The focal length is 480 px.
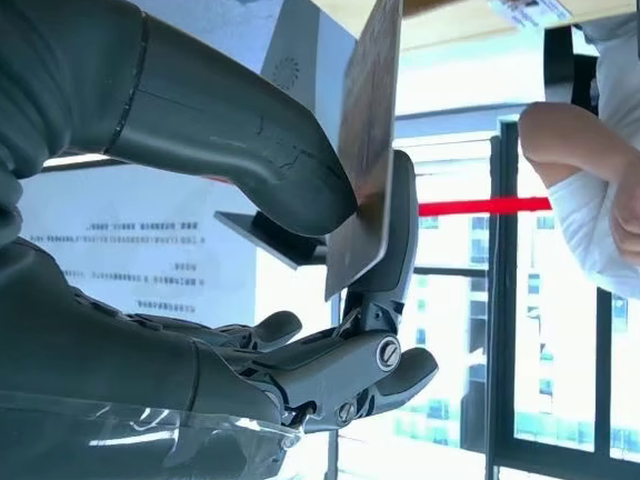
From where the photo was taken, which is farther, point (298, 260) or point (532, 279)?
point (532, 279)

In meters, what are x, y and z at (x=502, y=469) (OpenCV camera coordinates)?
(1.310, 1.644, 3.320)

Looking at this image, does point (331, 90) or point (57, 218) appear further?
point (57, 218)

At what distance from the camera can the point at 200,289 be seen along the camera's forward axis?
11.191 feet

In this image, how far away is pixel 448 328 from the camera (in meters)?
3.55

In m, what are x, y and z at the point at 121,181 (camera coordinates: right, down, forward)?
(-1.573, -0.465, 3.911)

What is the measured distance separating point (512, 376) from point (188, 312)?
2.35 metres

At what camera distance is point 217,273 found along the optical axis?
10.973ft

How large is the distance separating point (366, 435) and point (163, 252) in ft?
7.11

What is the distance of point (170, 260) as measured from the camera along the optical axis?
357.2 centimetres

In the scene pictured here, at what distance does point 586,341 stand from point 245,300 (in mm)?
2306

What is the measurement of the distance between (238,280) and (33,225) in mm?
2425

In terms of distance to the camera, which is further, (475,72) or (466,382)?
(466,382)

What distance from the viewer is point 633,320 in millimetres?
2943

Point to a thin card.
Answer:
(367, 135)

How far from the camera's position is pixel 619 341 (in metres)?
2.98

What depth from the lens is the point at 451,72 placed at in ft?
8.41

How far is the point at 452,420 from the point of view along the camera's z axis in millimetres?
3514
